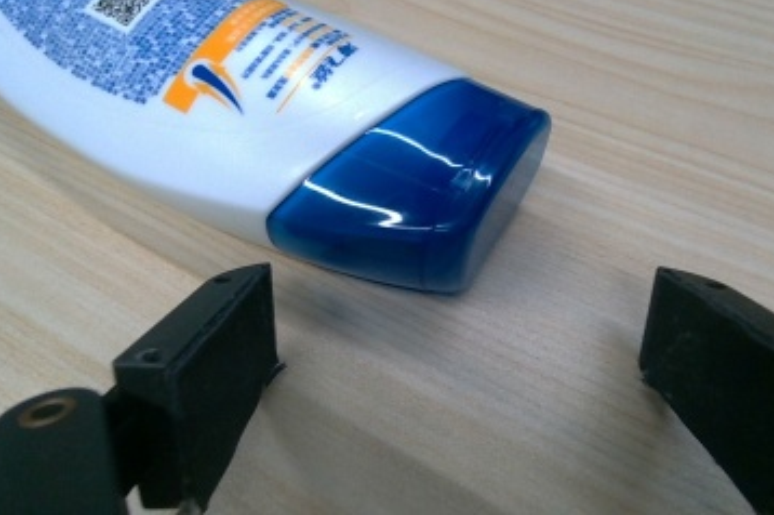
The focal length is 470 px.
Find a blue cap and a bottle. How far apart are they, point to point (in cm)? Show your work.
Blue cap: at (394, 217), depth ≈ 8.9 cm
Bottle: at (292, 128), depth ≈ 9.4 cm
Offset across the image ≈ 2.7 cm
Depth offset = 9.4 − 8.9 = 0.5 cm
Total distance = √(offset across the image² + depth offset²) = √(2.7² + 0.5²) = 2.7 cm
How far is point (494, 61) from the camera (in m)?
0.149
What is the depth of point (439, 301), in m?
0.109
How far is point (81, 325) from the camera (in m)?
0.106
